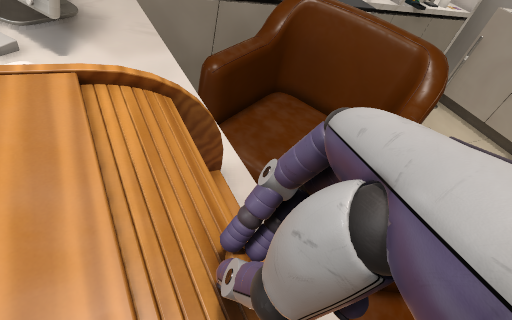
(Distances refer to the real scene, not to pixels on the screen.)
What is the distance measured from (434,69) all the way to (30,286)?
3.622ft

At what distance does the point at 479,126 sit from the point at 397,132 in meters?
2.96

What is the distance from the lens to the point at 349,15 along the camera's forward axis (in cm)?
107.8

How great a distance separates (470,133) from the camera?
241.4cm

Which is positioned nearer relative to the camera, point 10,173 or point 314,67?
point 10,173

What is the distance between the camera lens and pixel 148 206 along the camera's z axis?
0.20 meters

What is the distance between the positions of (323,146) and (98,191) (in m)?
0.14

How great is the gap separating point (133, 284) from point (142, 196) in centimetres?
6.0

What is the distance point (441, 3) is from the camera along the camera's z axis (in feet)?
6.88

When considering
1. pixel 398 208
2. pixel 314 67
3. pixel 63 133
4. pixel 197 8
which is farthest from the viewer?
pixel 197 8

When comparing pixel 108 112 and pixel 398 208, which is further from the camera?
pixel 108 112

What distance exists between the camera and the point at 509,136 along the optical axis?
2250mm

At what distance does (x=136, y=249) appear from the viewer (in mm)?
177

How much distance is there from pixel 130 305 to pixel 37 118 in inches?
6.01

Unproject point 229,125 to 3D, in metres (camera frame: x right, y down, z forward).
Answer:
(-0.088, -0.115, 1.032)

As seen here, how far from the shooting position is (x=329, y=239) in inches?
3.21

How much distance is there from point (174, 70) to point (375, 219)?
0.63 metres

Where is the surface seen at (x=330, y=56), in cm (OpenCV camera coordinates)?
(27.9, -38.8, 116.1)

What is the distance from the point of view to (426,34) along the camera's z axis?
84.78 inches

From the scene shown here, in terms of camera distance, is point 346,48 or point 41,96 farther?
point 346,48

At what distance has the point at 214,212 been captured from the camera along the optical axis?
0.23 meters

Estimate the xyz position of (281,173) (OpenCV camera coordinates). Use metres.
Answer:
(0.013, 0.007, 0.159)

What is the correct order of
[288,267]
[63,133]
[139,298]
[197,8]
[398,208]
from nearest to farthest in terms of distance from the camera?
1. [398,208]
2. [288,267]
3. [139,298]
4. [63,133]
5. [197,8]
